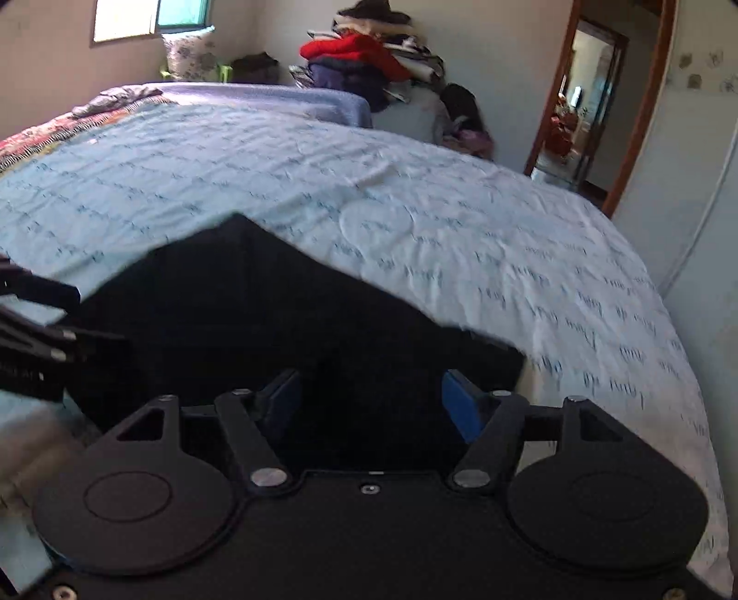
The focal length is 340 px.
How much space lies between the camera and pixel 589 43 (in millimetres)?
2672

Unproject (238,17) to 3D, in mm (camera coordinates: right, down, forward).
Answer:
(-1189, -2534, 2142)

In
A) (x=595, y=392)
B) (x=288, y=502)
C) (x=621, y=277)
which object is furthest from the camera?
(x=621, y=277)

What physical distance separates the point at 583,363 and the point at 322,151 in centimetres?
51.2

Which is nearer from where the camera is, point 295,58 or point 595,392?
point 595,392

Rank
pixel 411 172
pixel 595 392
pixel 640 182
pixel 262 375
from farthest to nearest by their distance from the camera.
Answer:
pixel 640 182, pixel 411 172, pixel 595 392, pixel 262 375

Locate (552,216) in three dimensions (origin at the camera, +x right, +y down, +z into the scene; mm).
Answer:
(298, -135, 497)

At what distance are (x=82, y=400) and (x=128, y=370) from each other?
0.116 feet

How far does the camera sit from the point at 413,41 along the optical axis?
1717mm

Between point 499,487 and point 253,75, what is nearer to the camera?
point 499,487

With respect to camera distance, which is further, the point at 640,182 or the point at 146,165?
the point at 640,182

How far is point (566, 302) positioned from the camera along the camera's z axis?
1.008 ft

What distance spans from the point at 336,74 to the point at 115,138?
1.543 meters

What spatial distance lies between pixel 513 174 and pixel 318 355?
655mm

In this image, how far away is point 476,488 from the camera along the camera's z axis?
52mm

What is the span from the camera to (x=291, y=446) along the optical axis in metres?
0.145

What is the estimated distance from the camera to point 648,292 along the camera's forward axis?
359mm

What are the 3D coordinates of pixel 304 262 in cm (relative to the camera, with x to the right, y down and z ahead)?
(-4.9, -2.7, 24.7)

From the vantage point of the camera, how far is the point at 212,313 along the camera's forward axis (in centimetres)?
19.8

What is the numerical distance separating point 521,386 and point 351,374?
0.407ft

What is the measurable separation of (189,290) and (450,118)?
2268mm

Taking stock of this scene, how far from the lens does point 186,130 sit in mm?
607

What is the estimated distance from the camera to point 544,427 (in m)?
0.080
